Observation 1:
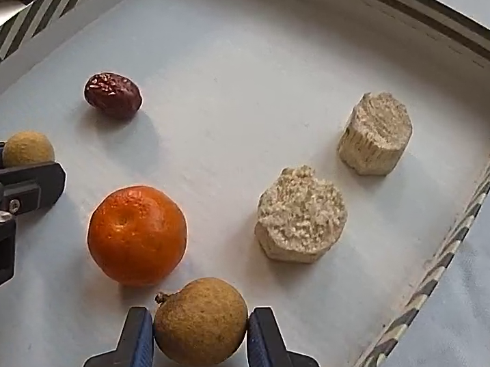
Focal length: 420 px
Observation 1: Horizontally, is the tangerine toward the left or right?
left
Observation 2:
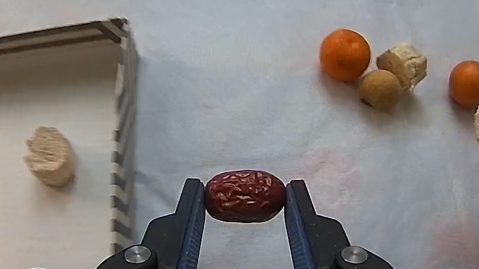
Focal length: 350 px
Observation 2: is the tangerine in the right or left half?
right
